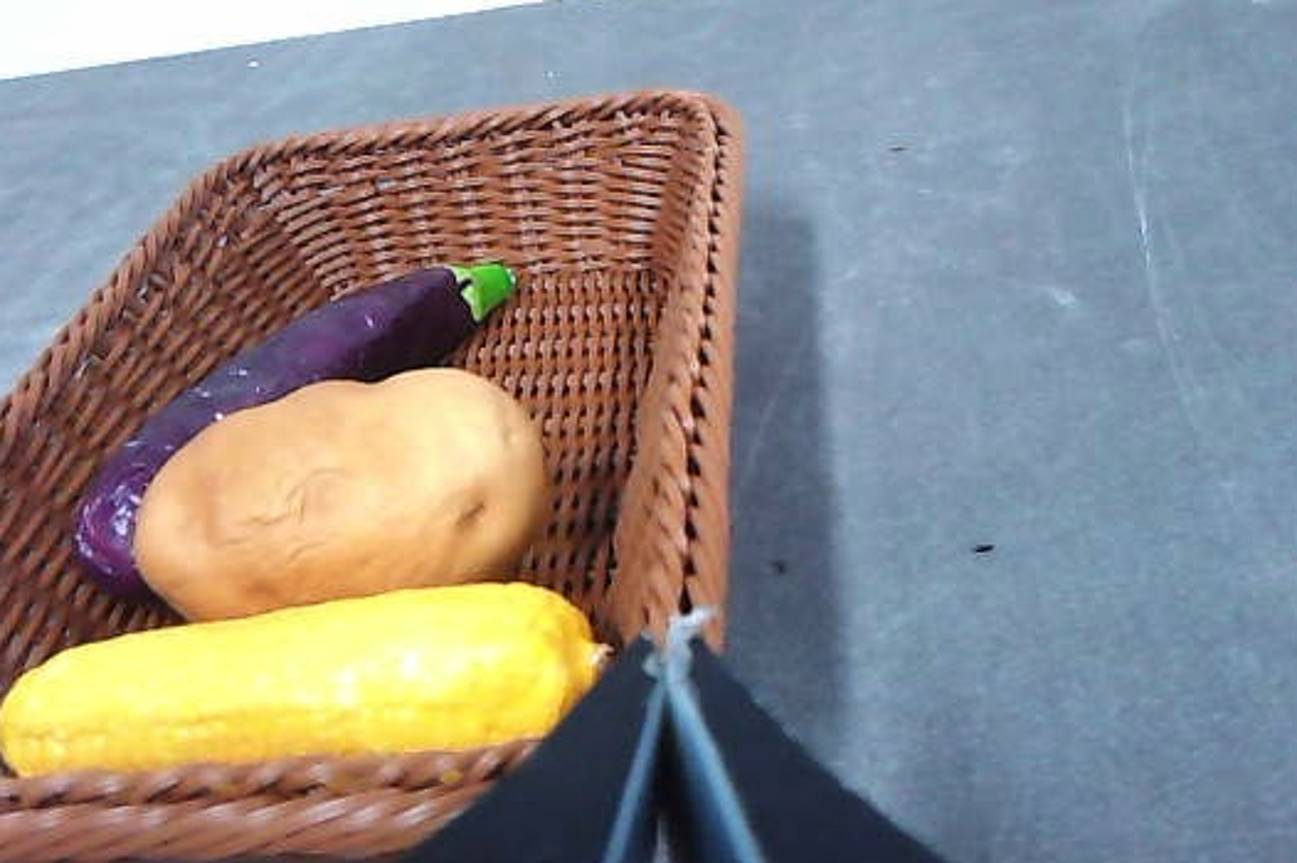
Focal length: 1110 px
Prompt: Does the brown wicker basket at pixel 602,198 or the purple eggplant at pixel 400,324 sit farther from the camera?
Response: The farther one is the brown wicker basket.

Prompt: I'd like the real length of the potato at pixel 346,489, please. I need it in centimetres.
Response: Somewhere around 9 centimetres.

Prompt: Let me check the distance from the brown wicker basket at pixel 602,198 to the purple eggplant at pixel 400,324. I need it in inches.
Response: About 4 inches.

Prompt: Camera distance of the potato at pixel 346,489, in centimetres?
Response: It's roughly 24 centimetres from the lens.

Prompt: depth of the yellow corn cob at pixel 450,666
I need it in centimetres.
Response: That's 21 centimetres.

